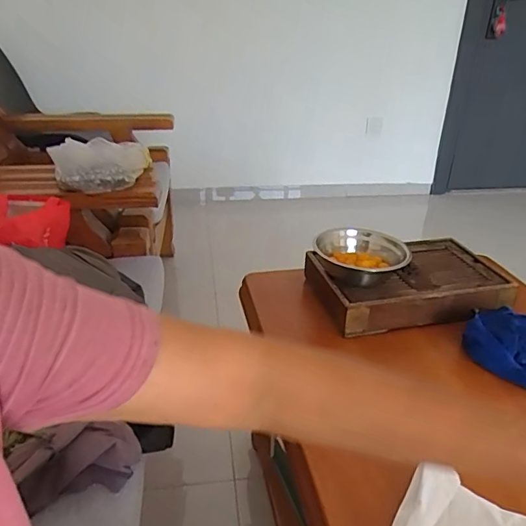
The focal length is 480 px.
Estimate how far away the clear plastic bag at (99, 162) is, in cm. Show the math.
Edges: (53, 166), (151, 164)
Physical size ≈ 22.5 cm
Size in the image = √((151 − 53)² + (166 − 164)²) = 98 px
Depth = focal length × physical size / size in the image = 480 × 22.5 / 98 = 110.2 cm
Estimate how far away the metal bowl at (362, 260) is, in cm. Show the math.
Edges: (313, 251), (411, 258)
Physical size ≈ 18.3 cm
Size in the image = √((411 − 313)² + (258 − 251)²) = 98 px
Depth = focal length × physical size / size in the image = 480 × 18.3 / 98 = 89.6 cm
